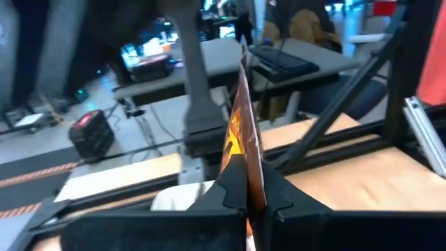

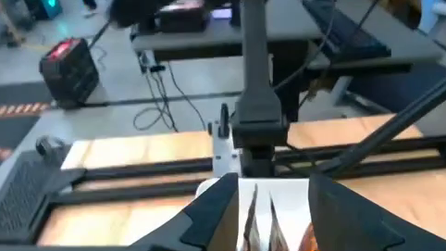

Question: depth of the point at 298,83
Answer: 74.8 centimeters.

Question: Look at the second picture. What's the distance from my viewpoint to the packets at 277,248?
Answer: 35.1 centimeters.

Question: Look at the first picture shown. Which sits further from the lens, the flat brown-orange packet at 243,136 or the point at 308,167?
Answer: The point at 308,167.

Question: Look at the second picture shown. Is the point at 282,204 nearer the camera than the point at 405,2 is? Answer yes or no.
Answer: Yes.

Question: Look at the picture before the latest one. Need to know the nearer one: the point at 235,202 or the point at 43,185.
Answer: The point at 235,202.

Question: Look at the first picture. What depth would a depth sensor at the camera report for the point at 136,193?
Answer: 47.1 centimeters.

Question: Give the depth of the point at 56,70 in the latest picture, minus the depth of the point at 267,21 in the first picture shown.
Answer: 88.2 centimeters.

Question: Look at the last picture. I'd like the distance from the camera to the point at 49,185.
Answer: 54.3 centimeters.

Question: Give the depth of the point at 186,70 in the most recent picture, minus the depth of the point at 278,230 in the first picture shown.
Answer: 259.2 centimeters.

